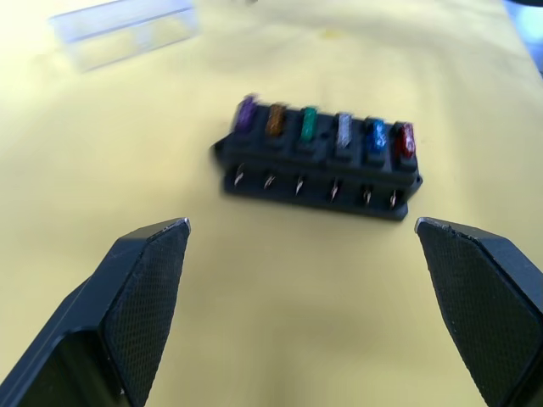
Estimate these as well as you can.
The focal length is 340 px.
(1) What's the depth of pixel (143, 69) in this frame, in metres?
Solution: 0.229 m
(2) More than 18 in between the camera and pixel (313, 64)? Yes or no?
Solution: no
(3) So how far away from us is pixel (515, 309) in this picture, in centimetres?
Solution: 6.1 cm
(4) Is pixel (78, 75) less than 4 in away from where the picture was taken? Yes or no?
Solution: no
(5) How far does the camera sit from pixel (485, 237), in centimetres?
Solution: 7.6 cm
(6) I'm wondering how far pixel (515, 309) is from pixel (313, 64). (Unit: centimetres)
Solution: 22.1 cm
